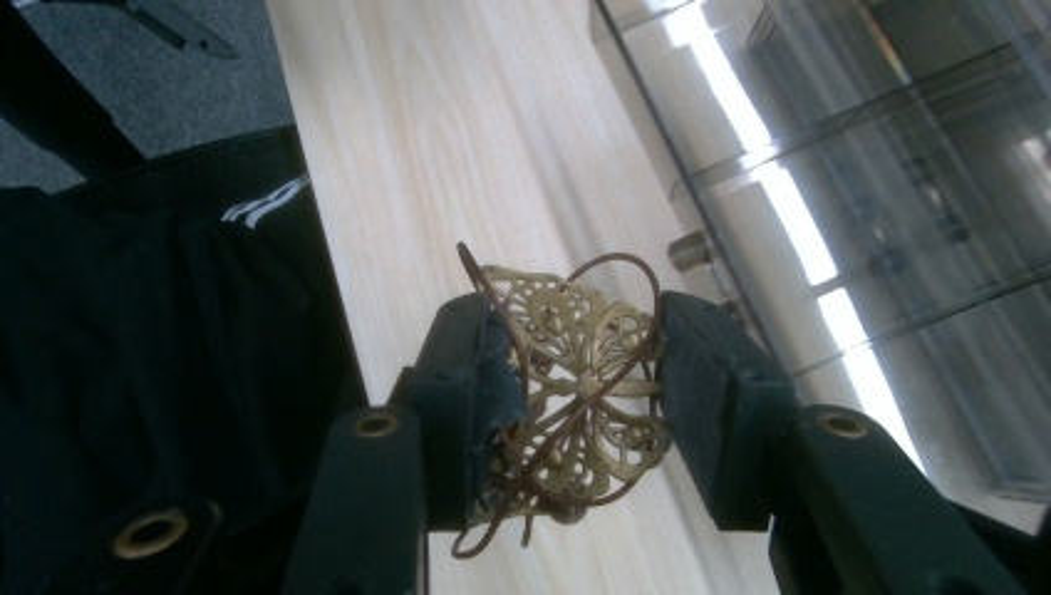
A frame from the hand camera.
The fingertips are 0.131m off the tabletop.
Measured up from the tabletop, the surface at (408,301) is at 0.000m.
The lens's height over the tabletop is 0.243m.
